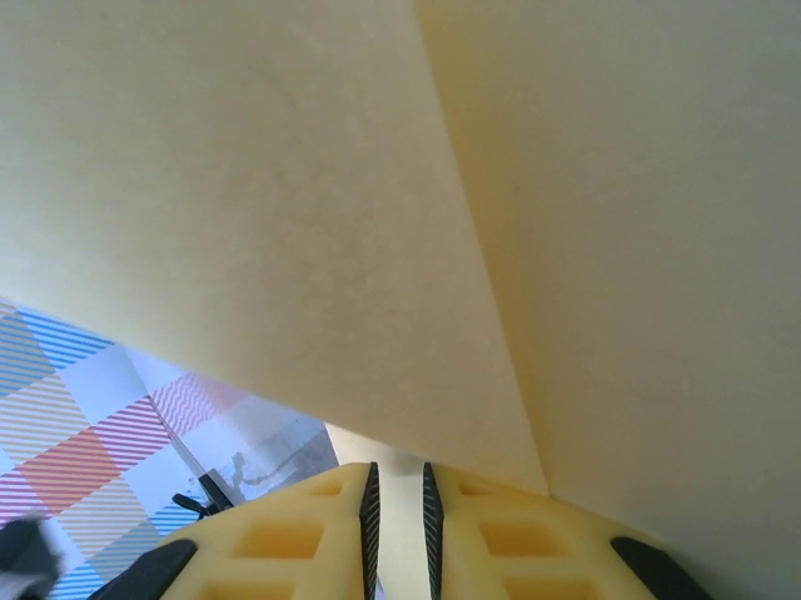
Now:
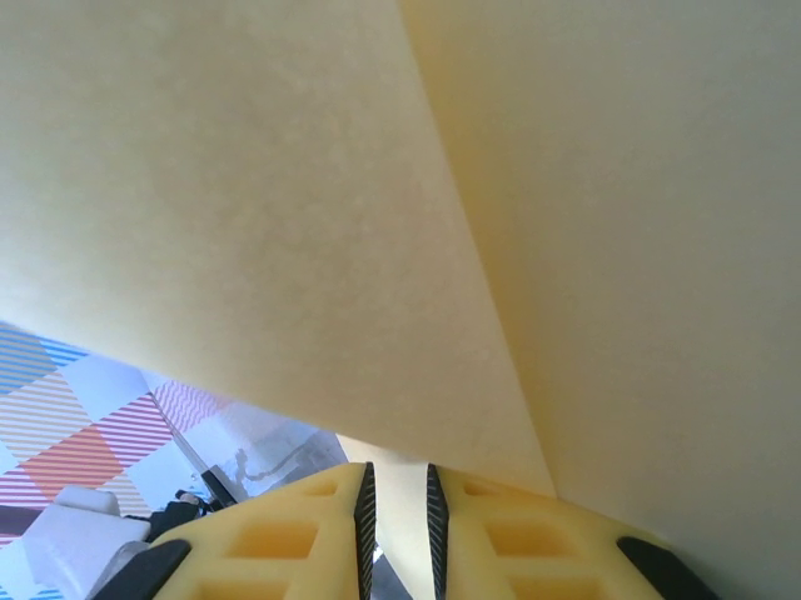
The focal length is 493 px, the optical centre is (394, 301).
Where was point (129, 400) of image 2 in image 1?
[127, 404]
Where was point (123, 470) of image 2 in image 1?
[120, 474]
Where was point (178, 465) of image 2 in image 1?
[175, 469]
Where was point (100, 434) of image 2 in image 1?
[98, 437]
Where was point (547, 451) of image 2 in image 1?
[544, 453]
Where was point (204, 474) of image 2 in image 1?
[201, 478]
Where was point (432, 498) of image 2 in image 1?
[428, 498]
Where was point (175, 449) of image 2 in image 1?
[173, 452]
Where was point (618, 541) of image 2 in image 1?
on the gripper
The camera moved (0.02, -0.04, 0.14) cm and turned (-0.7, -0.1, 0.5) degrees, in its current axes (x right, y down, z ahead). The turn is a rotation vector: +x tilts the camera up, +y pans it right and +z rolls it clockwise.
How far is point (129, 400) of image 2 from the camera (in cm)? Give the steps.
In image 1: (127, 404)
Lens distortion: small
Without the rotation = (127, 404) rotated by (0.7, 0.1, -0.5) degrees = (130, 400)
Disparity in x = 130 - 129 = 1 px, too small to triangulate
Estimated depth: about 66.6 cm
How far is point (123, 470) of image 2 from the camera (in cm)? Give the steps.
In image 1: (120, 474)
Lens distortion: small
Without the rotation = (120, 474) rotated by (0.7, 0.1, -0.5) degrees = (124, 469)
Disparity in x = 124 - 123 = 1 px, too small to triangulate
Estimated depth: about 67.6 cm
